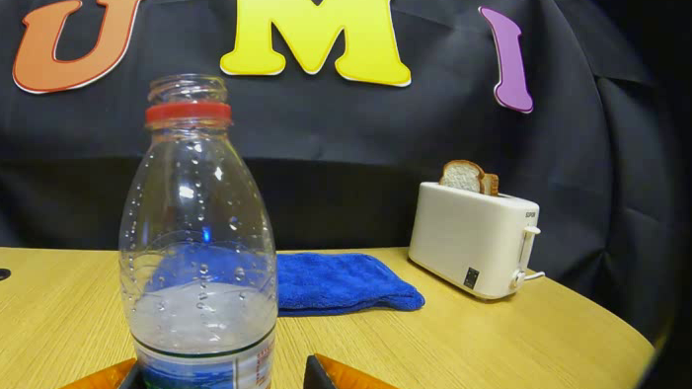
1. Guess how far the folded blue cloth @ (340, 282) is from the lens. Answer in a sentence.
Its depth is about 37.0 centimeters.
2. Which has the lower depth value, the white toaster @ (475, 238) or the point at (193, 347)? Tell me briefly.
Should be the point at (193, 347).
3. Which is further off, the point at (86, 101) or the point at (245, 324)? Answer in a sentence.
The point at (86, 101), it's more distant.
